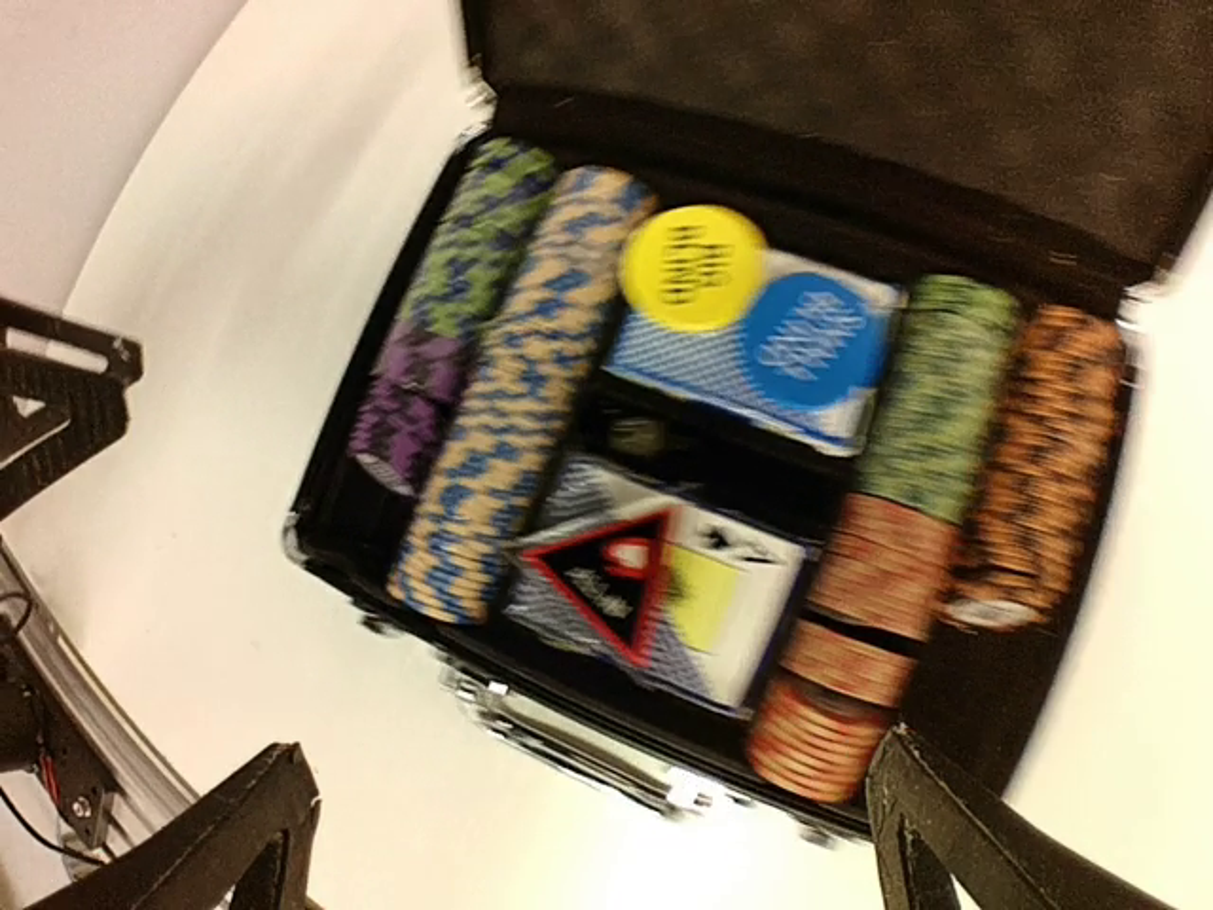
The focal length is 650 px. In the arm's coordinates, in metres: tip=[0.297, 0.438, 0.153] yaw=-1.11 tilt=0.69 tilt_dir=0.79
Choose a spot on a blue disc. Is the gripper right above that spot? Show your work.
Blue disc: at (810, 332)
Going straight down, the gripper lands at: (683, 673)
Error right in the image ≈ 0.049 m
Error up in the image ≈ 0.114 m
Image right, in the arm's axes = (cos(yaw), sin(yaw)) = (cos(-1.11), sin(-1.11)) = (0.445, -0.896)
Image up, in the arm's axes = (-sin(yaw), cos(yaw)) = (0.896, 0.445)
Move = error right × image right + error up × image up = 0.049 × (0.445, -0.896) + 0.114 × (0.896, 0.445) = (0.124, 0.007) m
Target = tip + move = (0.297, 0.438) + (0.124, 0.007) = (0.421, 0.445) m
Distance to move = √(0.124² + 0.007²) = 0.124 m
Lined up (within 0.02 m)? 0.124 ≥ 0.02, so no
